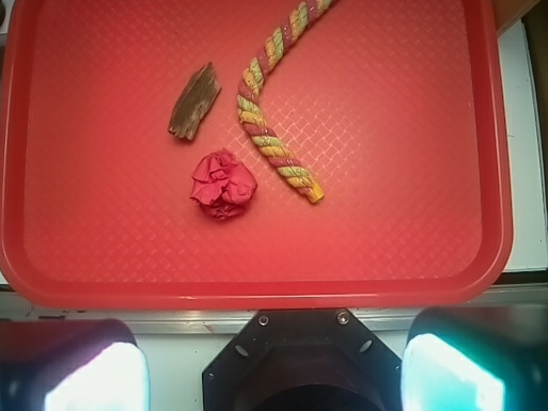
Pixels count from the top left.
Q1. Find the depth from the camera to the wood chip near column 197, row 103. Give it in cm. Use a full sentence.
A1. The range from the camera to the wood chip near column 197, row 103 is 27.9 cm.

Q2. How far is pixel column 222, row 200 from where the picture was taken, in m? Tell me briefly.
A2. Pixel column 222, row 200 sits 0.248 m from the camera.

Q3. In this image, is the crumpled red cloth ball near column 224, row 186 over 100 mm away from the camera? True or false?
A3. True.

